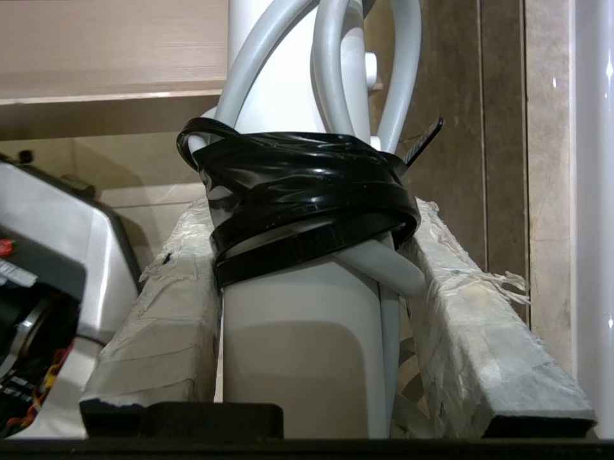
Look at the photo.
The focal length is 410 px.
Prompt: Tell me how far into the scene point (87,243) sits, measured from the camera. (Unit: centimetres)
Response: 61.7 centimetres.

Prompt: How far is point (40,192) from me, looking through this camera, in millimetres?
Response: 601 millimetres.

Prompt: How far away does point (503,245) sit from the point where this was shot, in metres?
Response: 0.399 metres.

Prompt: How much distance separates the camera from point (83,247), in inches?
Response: 24.3 inches.

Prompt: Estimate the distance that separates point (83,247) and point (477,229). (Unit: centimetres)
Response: 55.9 centimetres.

